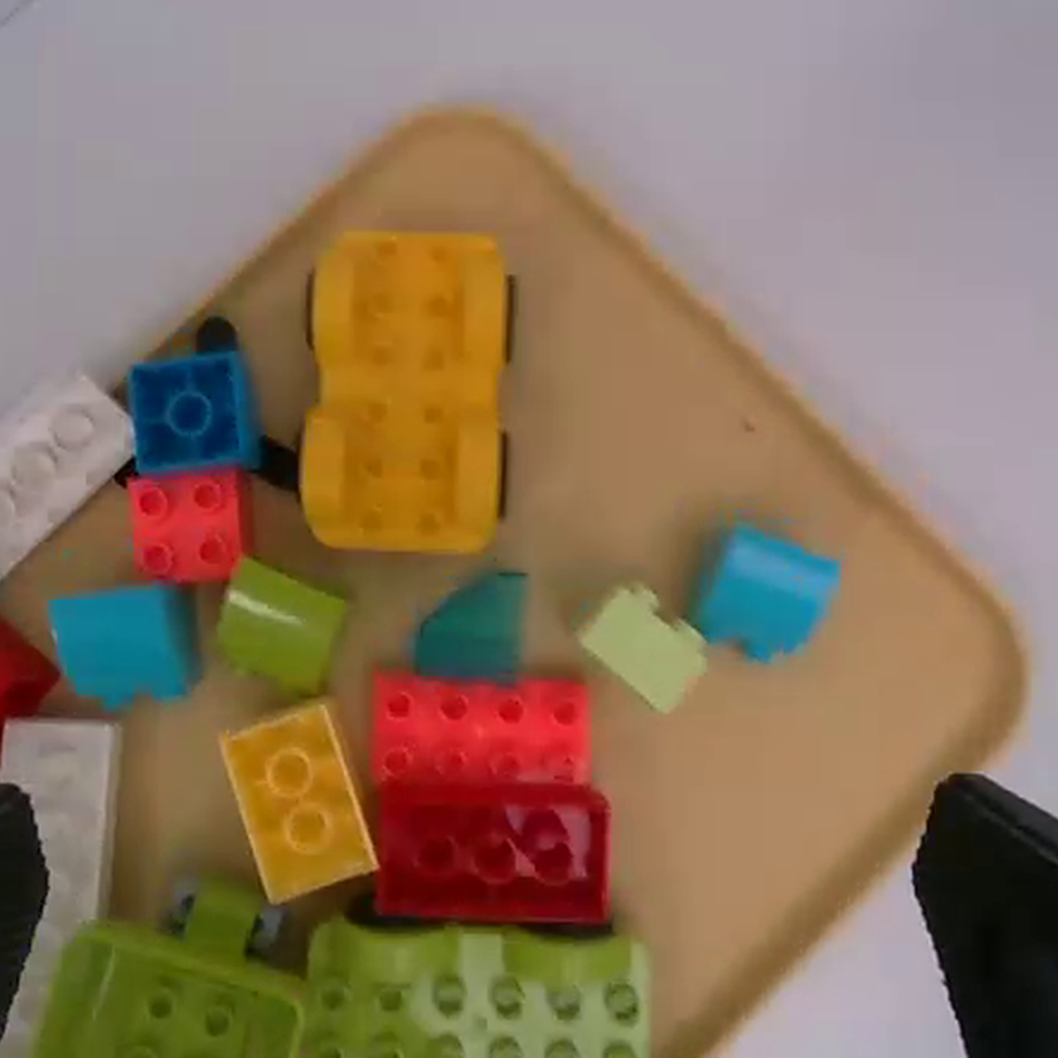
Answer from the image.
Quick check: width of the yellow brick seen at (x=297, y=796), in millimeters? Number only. 33
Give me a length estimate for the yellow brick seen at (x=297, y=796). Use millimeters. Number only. 50
